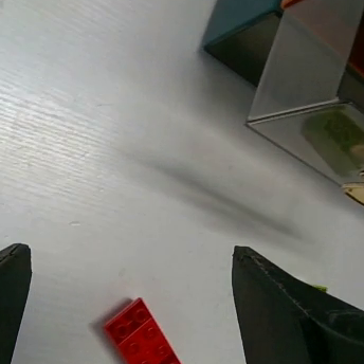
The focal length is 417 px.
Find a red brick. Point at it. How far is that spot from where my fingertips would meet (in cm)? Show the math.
Where the fingertips would meet: at (129, 255), depth ≈ 14.9 cm
Red brick: at (144, 345), depth ≈ 28.2 cm
Forward = object depth - fingertip depth = 28.2 - 14.9 = 13.3 cm
Right of the fingertips ≈ 0.5 cm
Down from the fingertips ≈ 7.6 cm
Straight-line distance = sqrt(forward^2 + right^2 + down^2) = sqrt(13.3^2 + 0.5^2 + 7.6^2) = 15.3 cm
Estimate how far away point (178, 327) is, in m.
0.315
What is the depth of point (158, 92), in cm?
30.5
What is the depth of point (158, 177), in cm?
30.6
